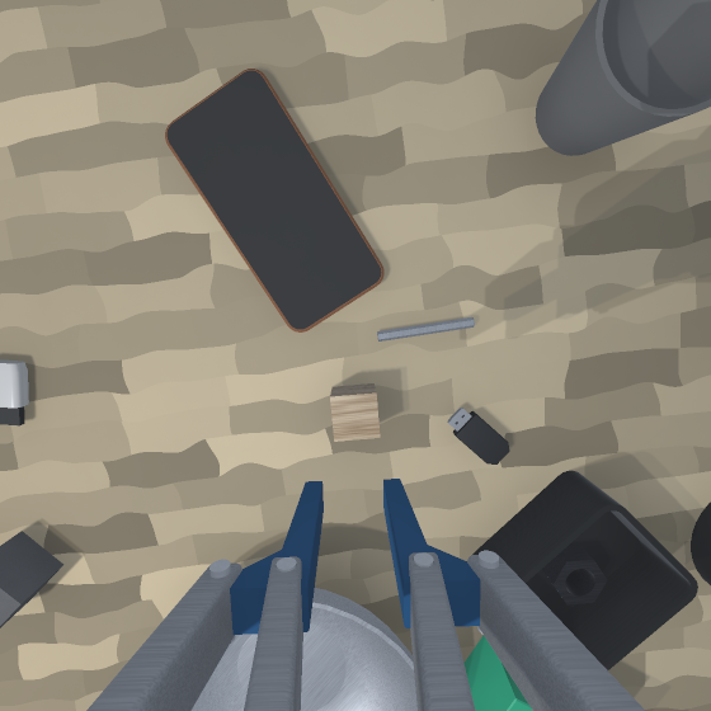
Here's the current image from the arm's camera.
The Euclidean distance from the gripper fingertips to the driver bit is 14.5 centimetres.
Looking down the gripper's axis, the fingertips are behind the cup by 10.3 centimetres.
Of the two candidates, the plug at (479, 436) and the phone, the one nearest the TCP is the plug.
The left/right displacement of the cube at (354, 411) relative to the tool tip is 0.2 centimetres right.
